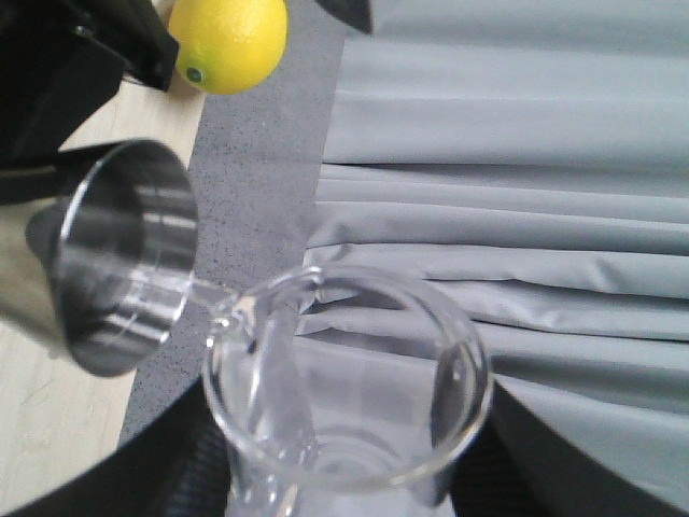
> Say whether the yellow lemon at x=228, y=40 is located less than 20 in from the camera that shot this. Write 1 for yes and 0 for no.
1
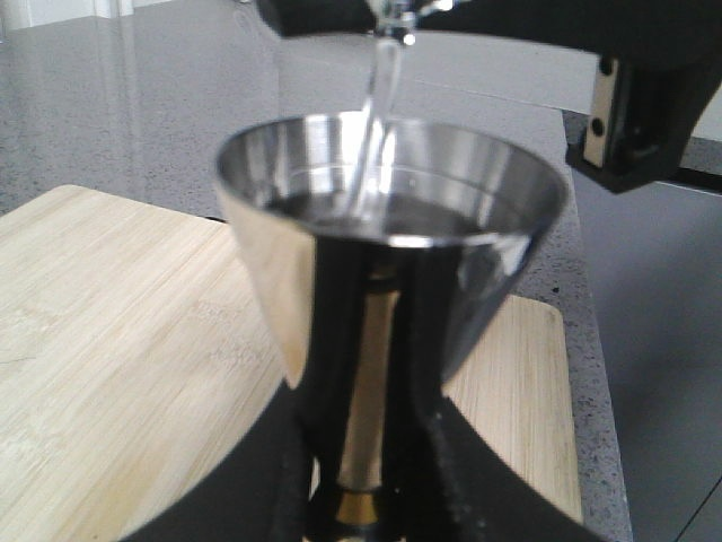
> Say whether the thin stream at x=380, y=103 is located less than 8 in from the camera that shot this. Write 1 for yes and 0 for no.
1
